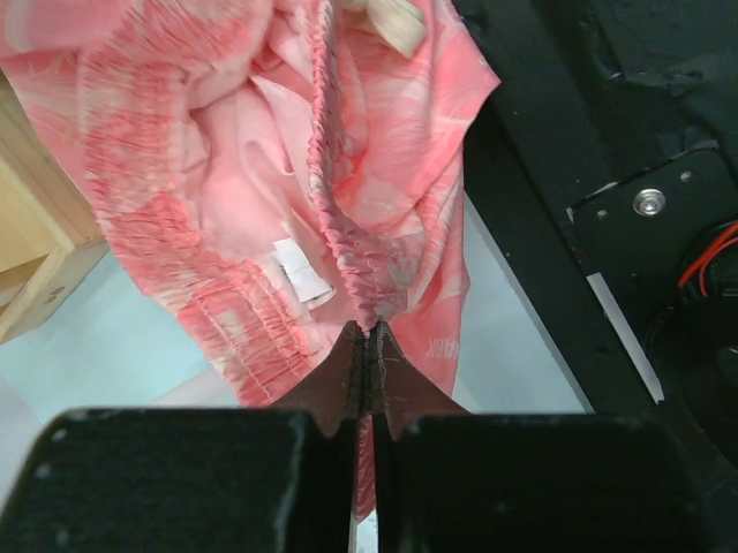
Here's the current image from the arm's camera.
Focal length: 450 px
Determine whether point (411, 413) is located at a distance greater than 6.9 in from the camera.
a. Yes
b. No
b. No
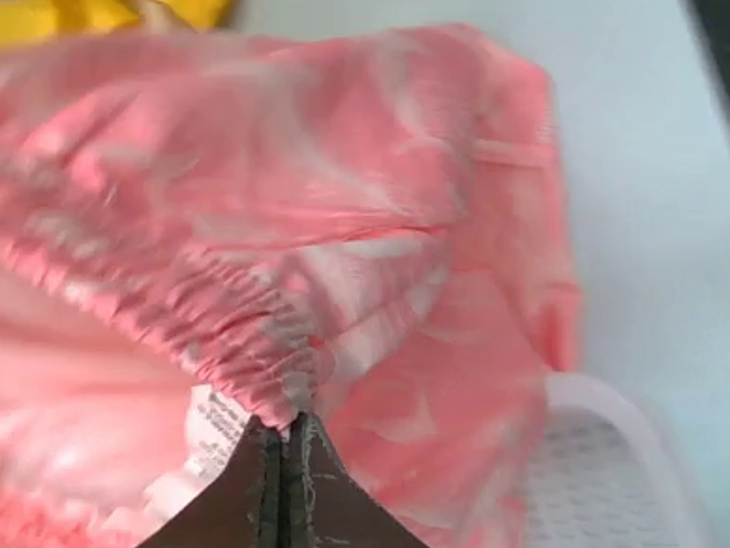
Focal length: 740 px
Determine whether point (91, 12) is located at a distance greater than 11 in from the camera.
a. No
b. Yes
b. Yes
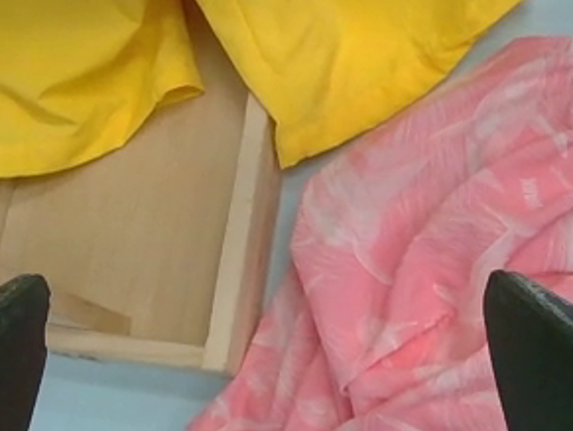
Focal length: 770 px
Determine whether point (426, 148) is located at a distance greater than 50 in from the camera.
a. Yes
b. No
b. No
